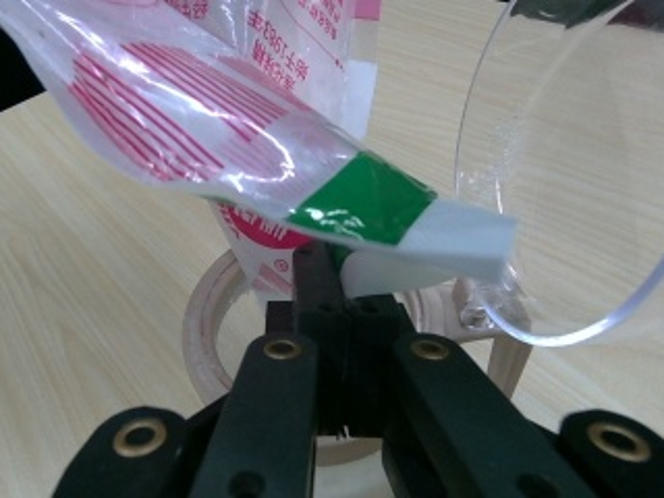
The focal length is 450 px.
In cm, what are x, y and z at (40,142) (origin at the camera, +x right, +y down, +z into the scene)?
(-26.3, -9.7, 38.2)

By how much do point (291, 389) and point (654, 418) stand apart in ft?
0.68

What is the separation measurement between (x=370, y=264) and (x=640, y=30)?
0.08 m

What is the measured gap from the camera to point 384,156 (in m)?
0.33

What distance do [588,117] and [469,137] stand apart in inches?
1.11

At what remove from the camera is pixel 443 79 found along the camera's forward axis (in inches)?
15.81

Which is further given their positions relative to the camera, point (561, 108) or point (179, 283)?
point (179, 283)

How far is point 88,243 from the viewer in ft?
0.96

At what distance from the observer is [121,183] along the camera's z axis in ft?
1.10

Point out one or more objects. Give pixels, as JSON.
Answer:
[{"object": "wooden ring", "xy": [208, 312]}, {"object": "clear round lid", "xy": [600, 169]}]

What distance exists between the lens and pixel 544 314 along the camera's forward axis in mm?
107

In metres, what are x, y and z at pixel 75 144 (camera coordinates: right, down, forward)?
(-0.226, -0.092, 0.376)

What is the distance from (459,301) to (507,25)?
0.07 m

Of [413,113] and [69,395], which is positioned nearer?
[69,395]

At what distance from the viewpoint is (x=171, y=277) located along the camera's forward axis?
10.58 inches

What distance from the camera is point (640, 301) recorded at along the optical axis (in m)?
0.07

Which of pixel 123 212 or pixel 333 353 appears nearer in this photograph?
pixel 333 353

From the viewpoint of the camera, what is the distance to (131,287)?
0.27m
